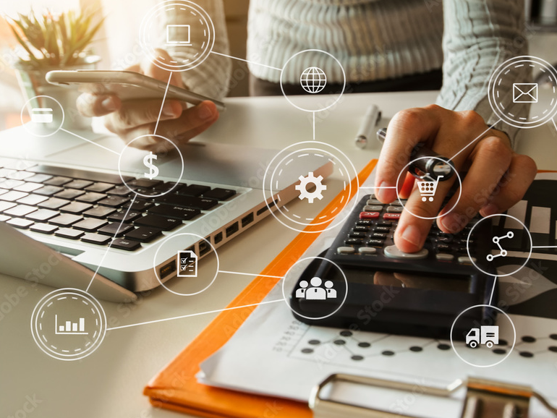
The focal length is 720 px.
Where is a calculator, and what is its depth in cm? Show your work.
Pixel: (396, 279)
Opposite edges: (299, 276), (493, 280)
Span in pixels = sqrt((493 - 299)^2 + (280 - 276)^2) = 194 px
Actual span: about 9.4 cm
Depth = focal length * actual span / span in pixels = 720 * 9.4 / 194 = 34.9 cm
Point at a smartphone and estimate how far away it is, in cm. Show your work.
Pixel: (125, 85)
Opposite edges: (47, 74), (223, 104)
Span in pixels = sqrt((223 - 47)^2 + (104 - 74)^2) = 179 px
Actual span: about 11.9 cm
Depth = focal length * actual span / span in pixels = 720 * 11.9 / 179 = 47.9 cm
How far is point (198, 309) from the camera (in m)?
0.372
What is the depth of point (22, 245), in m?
0.375
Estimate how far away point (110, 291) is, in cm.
37.7
